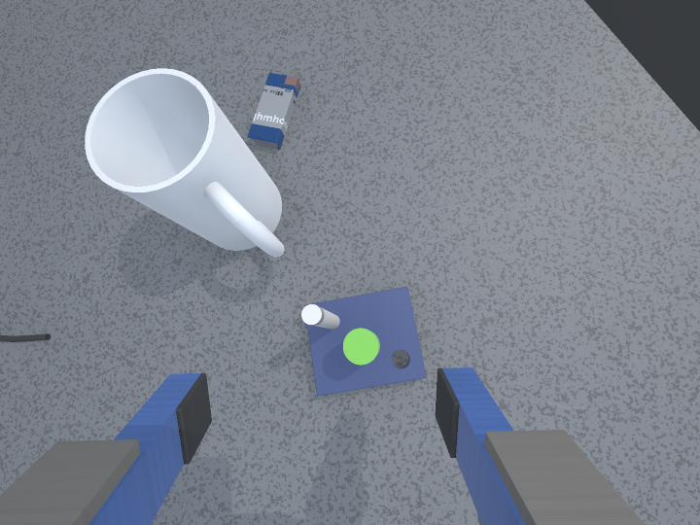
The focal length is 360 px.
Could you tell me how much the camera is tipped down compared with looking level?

76 degrees.

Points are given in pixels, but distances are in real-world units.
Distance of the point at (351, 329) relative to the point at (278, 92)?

194 mm.

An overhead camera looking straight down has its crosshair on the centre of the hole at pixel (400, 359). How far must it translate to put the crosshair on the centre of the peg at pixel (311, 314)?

50 mm.

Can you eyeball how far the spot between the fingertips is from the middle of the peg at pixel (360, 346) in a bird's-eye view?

21 mm.

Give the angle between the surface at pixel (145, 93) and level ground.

90 degrees.

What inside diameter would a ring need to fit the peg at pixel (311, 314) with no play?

10 mm.

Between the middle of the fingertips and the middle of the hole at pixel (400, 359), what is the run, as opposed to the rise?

35 mm.

